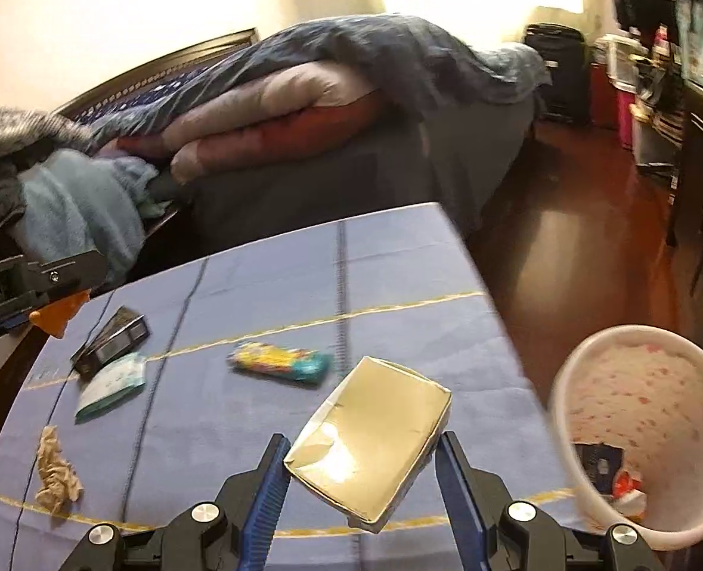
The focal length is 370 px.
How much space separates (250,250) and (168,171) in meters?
0.623

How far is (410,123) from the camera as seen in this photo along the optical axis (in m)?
0.566

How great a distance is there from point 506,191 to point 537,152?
59.4 centimetres

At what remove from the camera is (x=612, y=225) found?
1136 millimetres

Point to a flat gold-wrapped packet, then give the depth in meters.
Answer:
(372,446), 0.103 meters

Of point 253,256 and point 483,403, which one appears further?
point 253,256

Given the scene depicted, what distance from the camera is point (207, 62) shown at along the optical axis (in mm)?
2164

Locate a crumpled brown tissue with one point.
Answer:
[56, 472]

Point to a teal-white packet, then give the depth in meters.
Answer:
(113,385), 0.261 meters

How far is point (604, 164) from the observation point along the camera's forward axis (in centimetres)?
155.5

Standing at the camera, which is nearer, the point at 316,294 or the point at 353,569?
the point at 353,569

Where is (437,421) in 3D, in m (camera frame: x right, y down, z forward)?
(0.027, 0.042, 0.106)

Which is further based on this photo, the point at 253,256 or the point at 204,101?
the point at 204,101

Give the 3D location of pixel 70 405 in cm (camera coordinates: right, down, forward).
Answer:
(-29.0, 10.7, 27.6)

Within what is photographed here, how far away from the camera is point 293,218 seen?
700mm

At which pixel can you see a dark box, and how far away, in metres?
[113, 341], 0.296 metres

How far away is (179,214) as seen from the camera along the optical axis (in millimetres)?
856

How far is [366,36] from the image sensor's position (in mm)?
457

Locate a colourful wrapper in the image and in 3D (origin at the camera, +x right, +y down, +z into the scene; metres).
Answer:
[280, 359], at (-0.048, 0.049, 0.239)

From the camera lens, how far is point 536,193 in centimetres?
138.9

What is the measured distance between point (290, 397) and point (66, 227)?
0.680 m

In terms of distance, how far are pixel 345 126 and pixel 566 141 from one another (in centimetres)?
197.4
